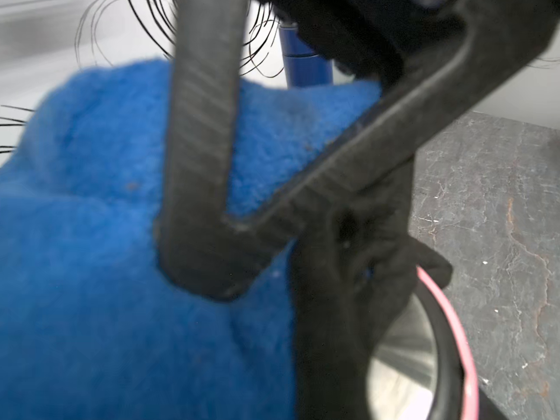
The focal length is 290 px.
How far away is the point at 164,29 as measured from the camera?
1.815 ft

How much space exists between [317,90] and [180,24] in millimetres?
27

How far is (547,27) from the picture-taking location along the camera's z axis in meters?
0.041

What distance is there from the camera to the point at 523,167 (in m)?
0.403

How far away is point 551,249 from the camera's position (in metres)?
0.299

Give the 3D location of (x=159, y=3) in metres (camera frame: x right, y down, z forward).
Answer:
(-0.208, -0.341, 0.533)

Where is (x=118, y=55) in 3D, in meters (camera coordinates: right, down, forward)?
(-0.269, -0.247, 0.530)

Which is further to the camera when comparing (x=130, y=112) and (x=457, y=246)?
(x=457, y=246)

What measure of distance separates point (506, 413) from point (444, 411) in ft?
0.791

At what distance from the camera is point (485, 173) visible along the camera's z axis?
0.413m

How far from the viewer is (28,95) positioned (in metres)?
0.485

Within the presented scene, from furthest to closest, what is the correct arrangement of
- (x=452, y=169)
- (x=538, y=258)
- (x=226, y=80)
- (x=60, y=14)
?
(x=60, y=14) → (x=452, y=169) → (x=538, y=258) → (x=226, y=80)

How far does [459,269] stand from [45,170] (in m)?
0.360

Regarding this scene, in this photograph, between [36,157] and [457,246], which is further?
[457,246]

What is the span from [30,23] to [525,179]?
29.38 inches

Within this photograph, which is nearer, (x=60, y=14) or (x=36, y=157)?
(x=36, y=157)

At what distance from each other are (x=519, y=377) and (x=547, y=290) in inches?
4.06

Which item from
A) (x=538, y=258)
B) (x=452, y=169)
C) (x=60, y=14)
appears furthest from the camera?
(x=60, y=14)

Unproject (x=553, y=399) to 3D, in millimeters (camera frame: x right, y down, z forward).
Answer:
(222, 144, 210)

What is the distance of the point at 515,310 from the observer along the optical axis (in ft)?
0.865

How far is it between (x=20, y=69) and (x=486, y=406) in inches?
24.59

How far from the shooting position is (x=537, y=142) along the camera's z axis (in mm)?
439

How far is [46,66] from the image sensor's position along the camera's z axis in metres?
0.483
